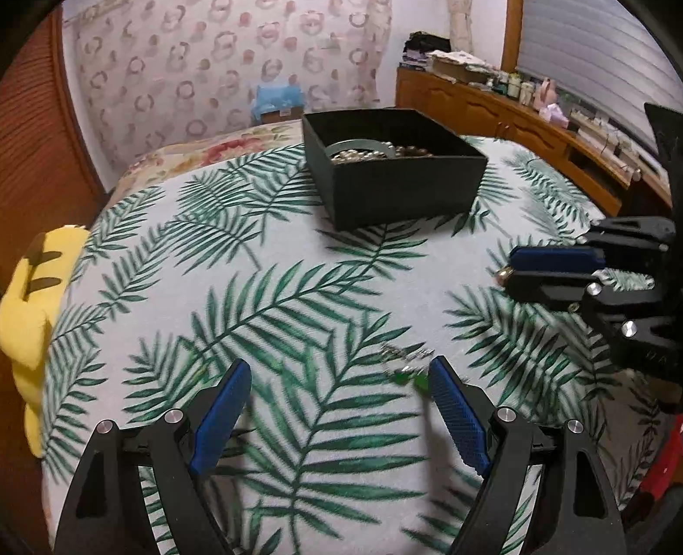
Which one's nearer, the wooden cabinet at <515, 120> or the spot at <497, 177>?
The spot at <497, 177>
Give the depth of the spot at <260, 307> relative to the camera. Round it.
16 cm
what depth is the spot at <161, 284> at
Round it.
17 cm
